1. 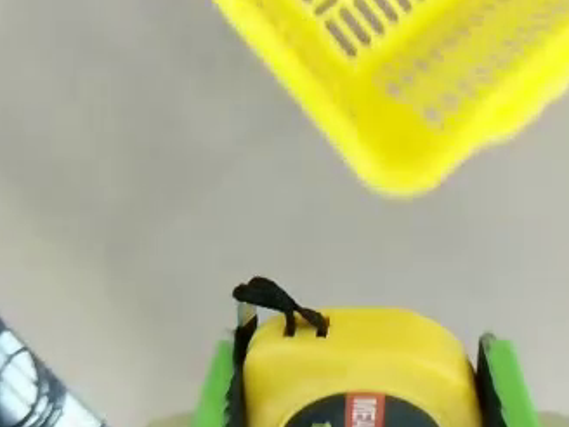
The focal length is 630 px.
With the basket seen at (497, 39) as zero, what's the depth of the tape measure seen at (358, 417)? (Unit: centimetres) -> -22.2
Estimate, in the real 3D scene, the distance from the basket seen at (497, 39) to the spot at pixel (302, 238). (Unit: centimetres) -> 23.4
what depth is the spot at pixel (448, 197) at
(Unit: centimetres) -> 50.7
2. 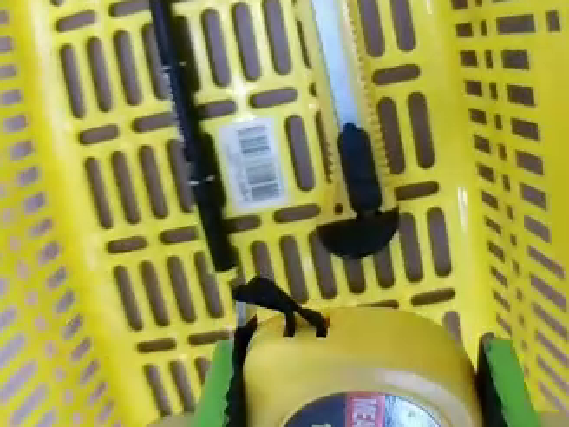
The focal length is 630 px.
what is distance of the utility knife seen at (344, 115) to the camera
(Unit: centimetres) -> 26.4
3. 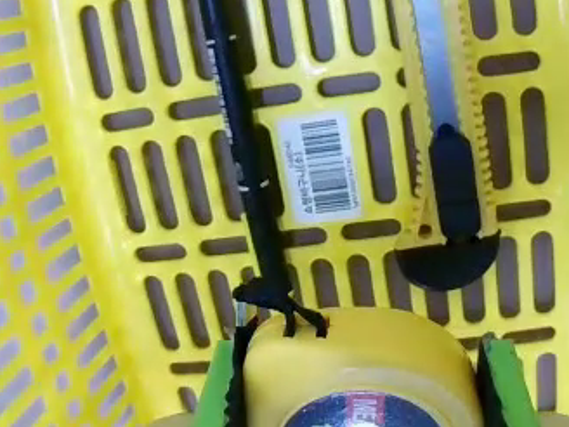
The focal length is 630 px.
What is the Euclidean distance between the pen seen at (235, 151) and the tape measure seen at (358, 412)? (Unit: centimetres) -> 11.3
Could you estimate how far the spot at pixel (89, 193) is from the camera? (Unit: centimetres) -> 23.8
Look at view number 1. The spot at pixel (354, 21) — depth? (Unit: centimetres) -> 45.9
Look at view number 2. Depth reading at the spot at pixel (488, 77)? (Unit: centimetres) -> 22.3
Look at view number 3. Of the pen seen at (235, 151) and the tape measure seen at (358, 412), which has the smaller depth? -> tape measure
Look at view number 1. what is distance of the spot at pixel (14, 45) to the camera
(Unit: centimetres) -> 45.9
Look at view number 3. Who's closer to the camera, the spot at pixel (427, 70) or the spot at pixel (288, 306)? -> spot at pixel (288, 306)
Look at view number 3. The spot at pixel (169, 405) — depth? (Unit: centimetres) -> 27.0
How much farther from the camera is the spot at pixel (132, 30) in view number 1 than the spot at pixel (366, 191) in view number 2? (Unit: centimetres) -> 19.4
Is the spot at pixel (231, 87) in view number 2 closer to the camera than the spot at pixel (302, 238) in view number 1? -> Yes
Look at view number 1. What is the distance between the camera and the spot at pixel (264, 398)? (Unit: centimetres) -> 12.5
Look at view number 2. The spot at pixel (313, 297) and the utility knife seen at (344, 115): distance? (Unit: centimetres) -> 8.9
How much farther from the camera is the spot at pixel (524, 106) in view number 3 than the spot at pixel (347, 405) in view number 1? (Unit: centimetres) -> 8.1
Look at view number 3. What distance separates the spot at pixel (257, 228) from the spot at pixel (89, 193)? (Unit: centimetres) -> 7.0
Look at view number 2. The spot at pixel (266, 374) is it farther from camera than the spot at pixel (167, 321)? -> No
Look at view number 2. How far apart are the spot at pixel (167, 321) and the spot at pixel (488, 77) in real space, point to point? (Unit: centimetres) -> 18.9
